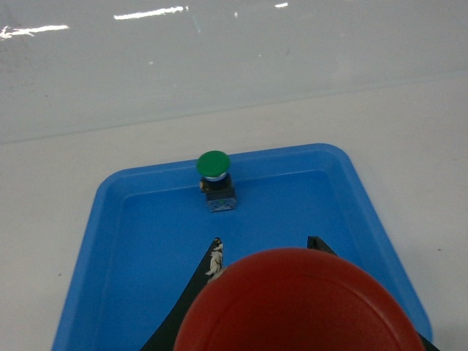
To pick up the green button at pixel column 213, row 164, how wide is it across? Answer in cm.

3.7 centimeters.

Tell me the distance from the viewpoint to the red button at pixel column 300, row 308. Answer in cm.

6.3 centimeters.

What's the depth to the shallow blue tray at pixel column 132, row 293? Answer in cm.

31.9 centimeters.

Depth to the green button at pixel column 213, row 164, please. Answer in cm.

32.8 centimeters.

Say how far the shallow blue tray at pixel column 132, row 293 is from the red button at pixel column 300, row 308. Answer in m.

0.302 meters.

